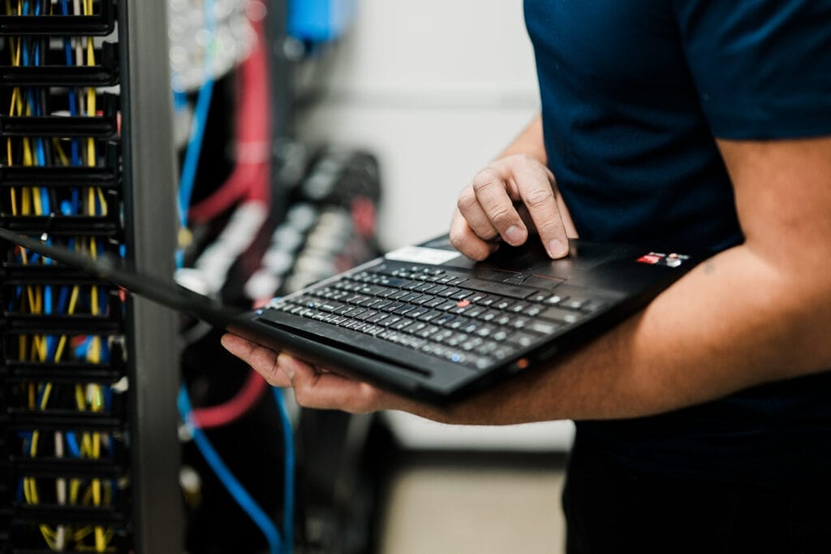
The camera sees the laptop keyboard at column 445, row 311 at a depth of 850 millimetres.
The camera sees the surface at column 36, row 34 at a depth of 906 millimetres.
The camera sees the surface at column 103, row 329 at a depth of 944 millimetres.
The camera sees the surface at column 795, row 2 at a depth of 731 millimetres.
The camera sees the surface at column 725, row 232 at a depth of 920 millimetres.
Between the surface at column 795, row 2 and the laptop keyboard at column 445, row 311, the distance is 319 millimetres.
